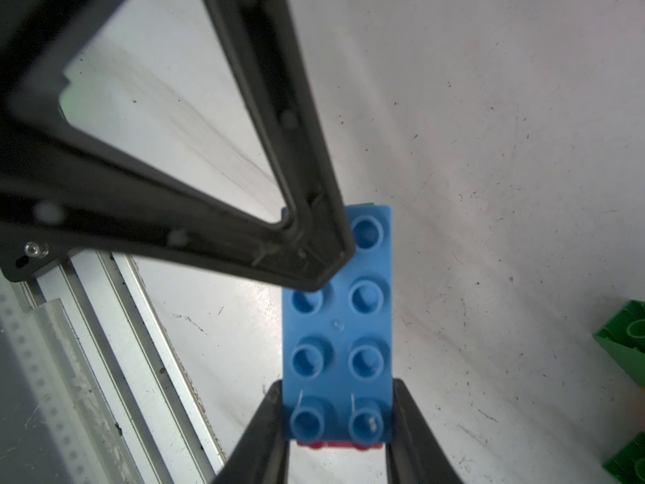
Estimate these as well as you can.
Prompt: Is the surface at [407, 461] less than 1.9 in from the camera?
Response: nope

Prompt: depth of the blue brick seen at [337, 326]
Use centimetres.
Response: 7.6 cm

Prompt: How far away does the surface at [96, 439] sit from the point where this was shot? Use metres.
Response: 0.198 m

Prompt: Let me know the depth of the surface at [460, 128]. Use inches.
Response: 6.7 in

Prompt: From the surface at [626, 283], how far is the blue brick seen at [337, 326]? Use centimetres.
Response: 20.0 cm

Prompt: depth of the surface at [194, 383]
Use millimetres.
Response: 191 mm

